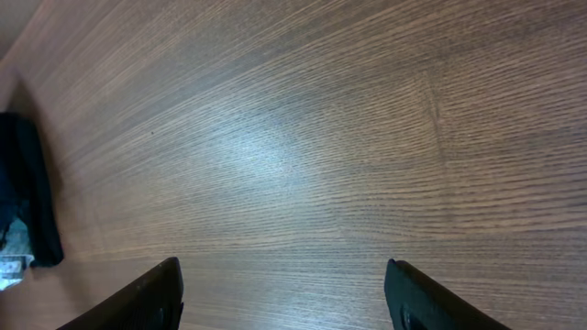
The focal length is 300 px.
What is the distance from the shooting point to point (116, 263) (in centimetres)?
40.0

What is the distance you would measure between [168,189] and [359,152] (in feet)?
0.709

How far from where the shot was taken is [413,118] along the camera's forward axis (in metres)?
0.183

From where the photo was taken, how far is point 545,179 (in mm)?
153

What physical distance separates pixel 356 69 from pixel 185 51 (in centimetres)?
17.0

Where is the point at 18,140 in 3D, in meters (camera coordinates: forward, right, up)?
(0.462, -0.427, 0.037)

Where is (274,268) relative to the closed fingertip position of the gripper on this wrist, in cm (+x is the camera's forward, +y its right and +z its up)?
(16.0, -1.3, -5.4)

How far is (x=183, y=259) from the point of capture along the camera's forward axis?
0.320 metres

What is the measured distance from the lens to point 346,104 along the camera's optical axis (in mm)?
204

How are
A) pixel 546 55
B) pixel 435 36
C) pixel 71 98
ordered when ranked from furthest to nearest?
pixel 71 98 → pixel 435 36 → pixel 546 55

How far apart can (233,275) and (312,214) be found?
0.111 m

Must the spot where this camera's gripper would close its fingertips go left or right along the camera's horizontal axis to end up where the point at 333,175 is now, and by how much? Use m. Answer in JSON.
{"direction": "right", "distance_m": 0.031}

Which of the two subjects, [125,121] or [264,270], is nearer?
[264,270]

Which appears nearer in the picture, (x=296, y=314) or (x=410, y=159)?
(x=410, y=159)

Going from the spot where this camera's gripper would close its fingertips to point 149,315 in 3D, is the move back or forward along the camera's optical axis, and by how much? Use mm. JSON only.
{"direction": "back", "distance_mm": 23}

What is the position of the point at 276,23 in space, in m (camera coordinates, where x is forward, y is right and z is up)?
(0.225, -0.011, 0.107)

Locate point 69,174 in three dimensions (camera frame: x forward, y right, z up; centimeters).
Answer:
(44.2, -33.2, -1.6)

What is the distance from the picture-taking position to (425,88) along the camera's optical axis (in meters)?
0.178

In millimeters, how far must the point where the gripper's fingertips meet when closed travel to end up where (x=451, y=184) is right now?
128

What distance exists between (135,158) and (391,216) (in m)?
0.291

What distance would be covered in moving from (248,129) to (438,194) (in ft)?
0.501

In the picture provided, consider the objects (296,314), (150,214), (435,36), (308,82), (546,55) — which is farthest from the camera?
(150,214)

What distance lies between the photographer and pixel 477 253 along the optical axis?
174 mm

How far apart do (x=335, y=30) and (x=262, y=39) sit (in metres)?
0.061

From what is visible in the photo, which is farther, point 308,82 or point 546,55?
point 308,82

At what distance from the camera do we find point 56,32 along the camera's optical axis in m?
0.407

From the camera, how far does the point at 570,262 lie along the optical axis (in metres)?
0.152
